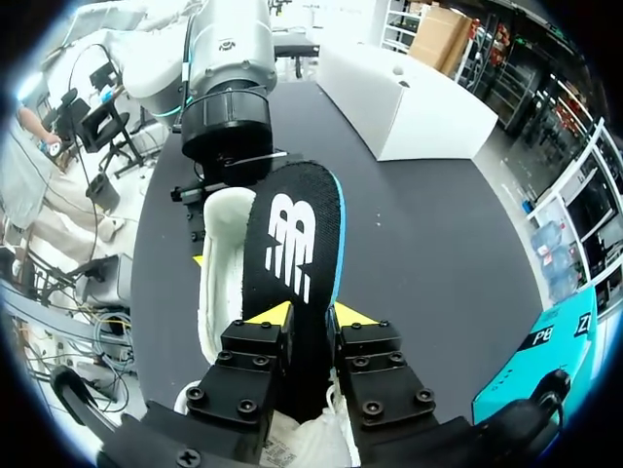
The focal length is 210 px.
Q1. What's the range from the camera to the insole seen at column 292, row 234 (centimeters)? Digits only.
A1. 11.6

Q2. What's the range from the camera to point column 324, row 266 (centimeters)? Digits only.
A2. 11.1

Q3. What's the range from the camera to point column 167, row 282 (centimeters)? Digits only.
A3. 20.2

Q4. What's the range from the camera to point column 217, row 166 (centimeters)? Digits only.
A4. 15.8

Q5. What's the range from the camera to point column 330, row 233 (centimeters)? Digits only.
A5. 11.0

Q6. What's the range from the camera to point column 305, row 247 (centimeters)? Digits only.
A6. 11.4

